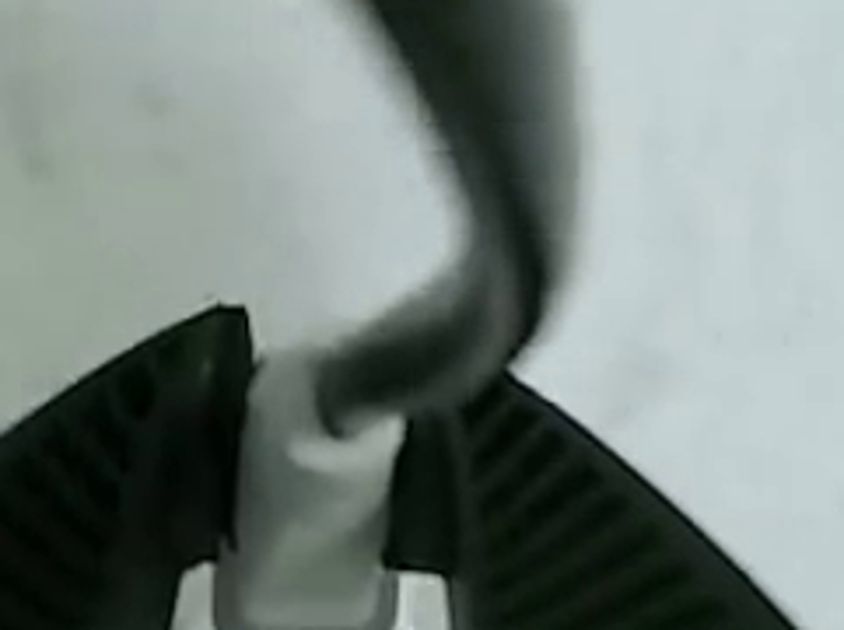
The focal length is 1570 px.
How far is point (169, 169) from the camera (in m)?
0.181
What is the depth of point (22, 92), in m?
0.182
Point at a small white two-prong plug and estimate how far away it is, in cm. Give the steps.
Pixel: (295, 565)
Endpoints: (236, 501), (386, 516)
Size in the image = √((386 − 236)² + (516 − 501)²) = 151 px
Real size ≈ 1.2 cm
Distance = focal length × real size ÷ size in the image = 1570 × 1.2 ÷ 151 = 12.5 cm
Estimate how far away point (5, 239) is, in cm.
17.8
